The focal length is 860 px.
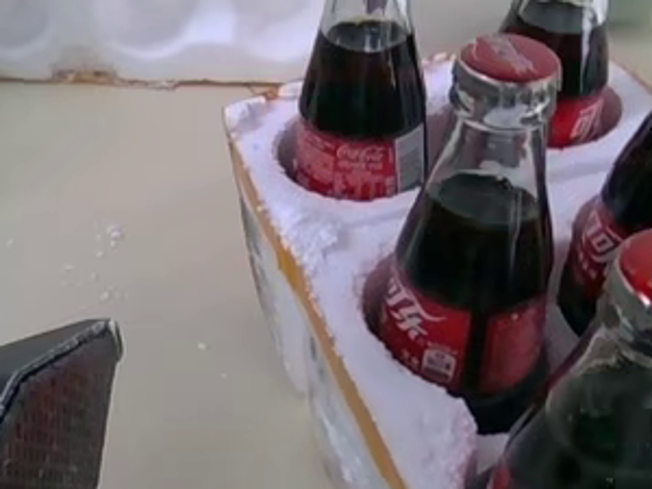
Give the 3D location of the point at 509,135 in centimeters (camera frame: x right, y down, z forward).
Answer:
(4.7, -2.8, 22.7)

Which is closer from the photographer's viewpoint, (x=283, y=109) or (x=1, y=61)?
(x=283, y=109)

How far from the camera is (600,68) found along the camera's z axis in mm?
337

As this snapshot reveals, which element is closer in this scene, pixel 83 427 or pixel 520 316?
pixel 83 427

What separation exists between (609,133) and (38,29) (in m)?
0.334

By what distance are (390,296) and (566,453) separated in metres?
0.086

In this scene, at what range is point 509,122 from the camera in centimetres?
22.4

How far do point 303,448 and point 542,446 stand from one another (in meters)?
0.163

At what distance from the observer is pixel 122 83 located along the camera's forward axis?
21.94 inches

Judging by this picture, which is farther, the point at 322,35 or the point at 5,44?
the point at 5,44

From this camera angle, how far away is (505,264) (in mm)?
240

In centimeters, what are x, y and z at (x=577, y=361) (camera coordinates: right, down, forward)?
(5.6, 2.6, 19.2)

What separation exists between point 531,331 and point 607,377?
2.93 inches

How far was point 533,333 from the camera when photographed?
257mm

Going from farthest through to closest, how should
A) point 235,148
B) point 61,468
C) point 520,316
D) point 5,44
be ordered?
point 5,44 → point 235,148 → point 520,316 → point 61,468

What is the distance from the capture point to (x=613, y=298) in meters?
0.175

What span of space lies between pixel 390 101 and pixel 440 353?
9.2 centimetres

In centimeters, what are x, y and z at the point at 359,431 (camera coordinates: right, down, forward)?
(1.0, 5.6, 25.2)

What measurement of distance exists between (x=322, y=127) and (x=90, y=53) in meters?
0.270

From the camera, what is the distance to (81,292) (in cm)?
41.3

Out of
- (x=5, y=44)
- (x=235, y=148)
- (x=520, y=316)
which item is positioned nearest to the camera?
(x=520, y=316)

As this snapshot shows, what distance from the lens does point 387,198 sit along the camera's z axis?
0.310m

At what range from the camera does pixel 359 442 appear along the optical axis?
258mm
